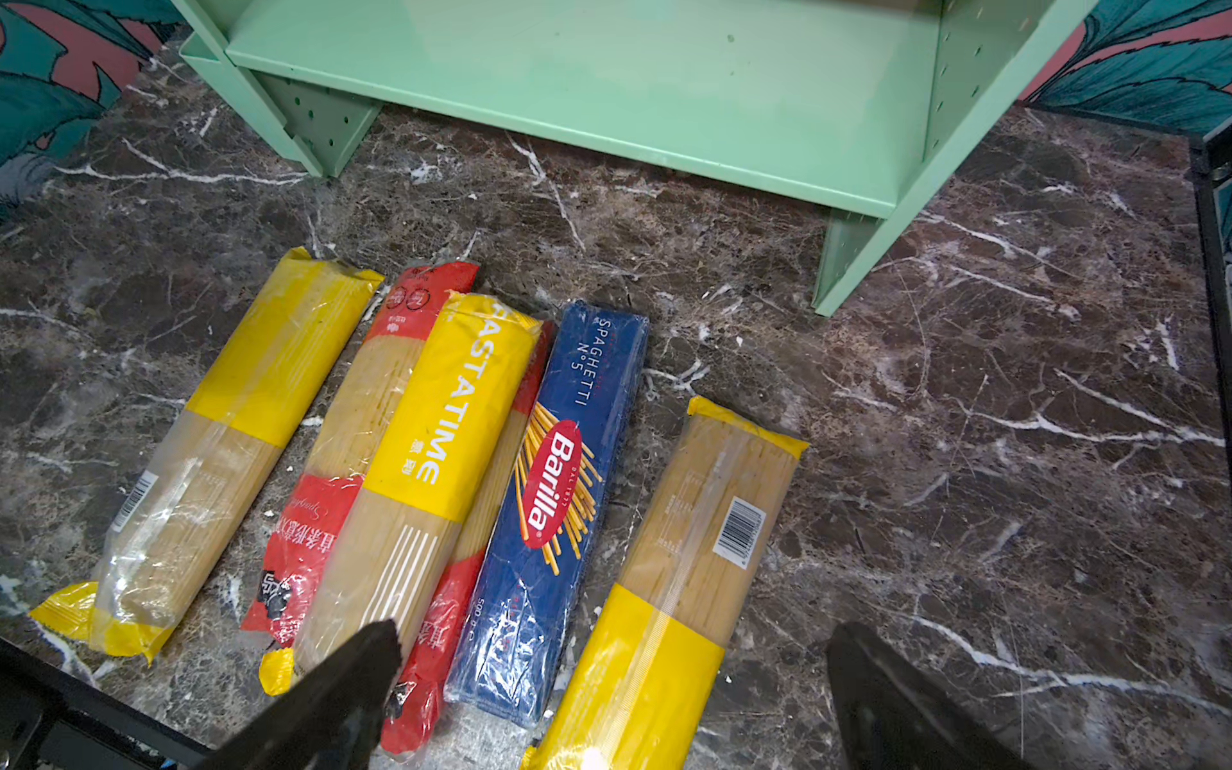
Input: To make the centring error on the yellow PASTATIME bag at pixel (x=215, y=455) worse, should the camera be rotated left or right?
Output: right
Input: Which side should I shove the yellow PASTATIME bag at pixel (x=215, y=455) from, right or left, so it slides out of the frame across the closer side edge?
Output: right
